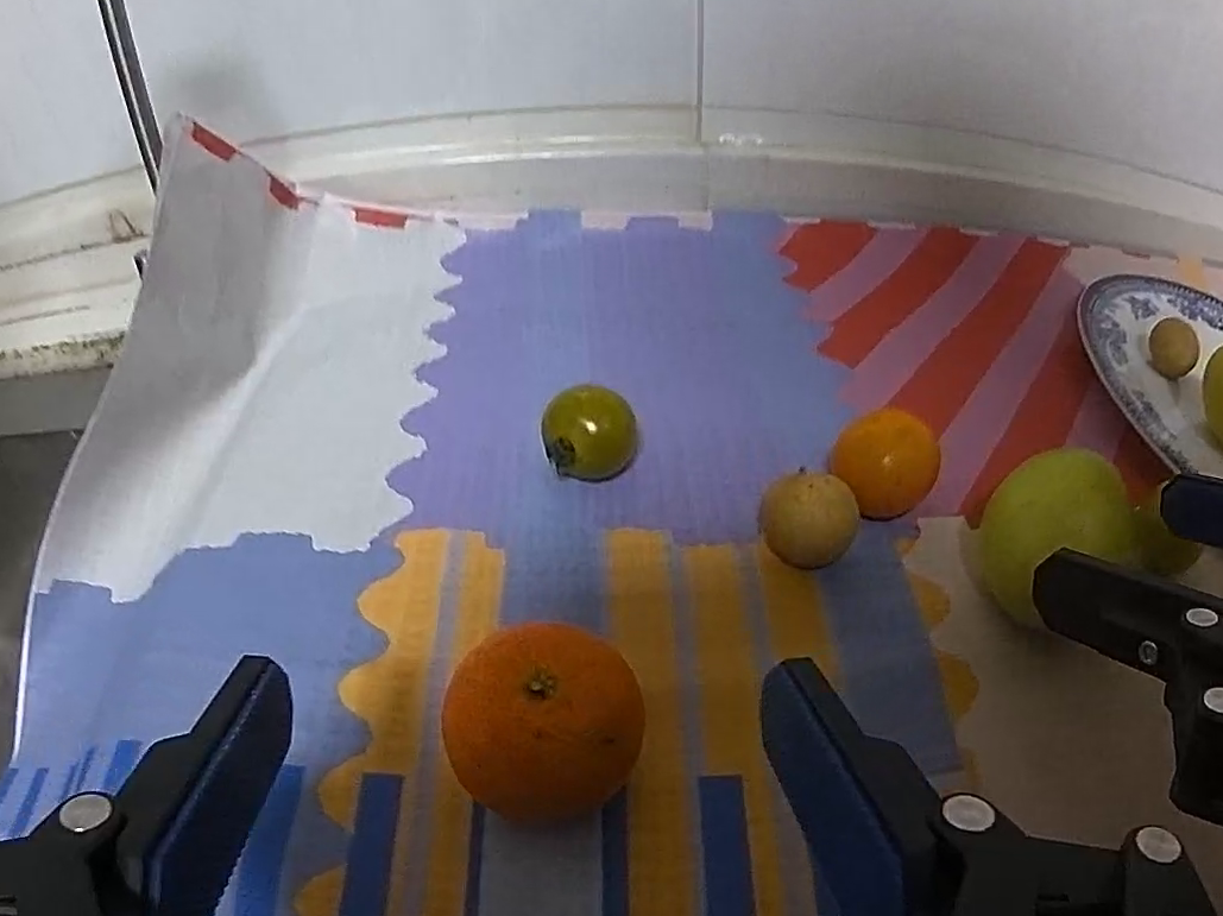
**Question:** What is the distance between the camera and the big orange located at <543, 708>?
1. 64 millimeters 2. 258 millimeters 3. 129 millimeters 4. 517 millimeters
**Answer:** 3

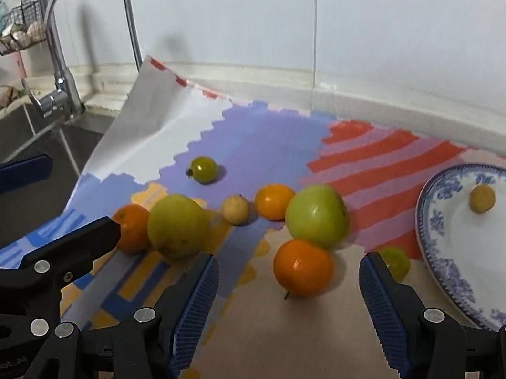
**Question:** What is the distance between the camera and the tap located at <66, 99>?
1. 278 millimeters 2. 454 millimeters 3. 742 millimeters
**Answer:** 2

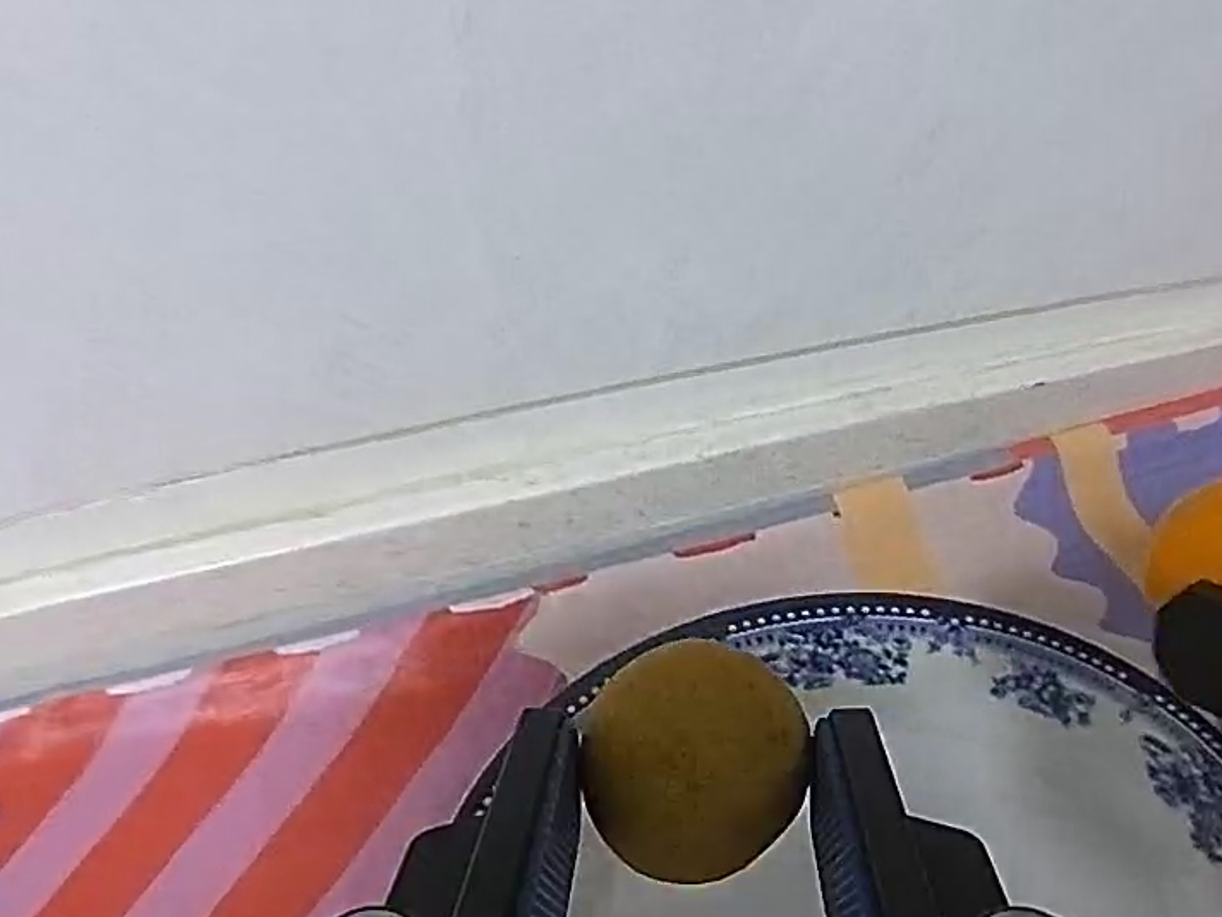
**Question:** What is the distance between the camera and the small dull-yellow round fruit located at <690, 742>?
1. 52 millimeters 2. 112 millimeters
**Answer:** 2

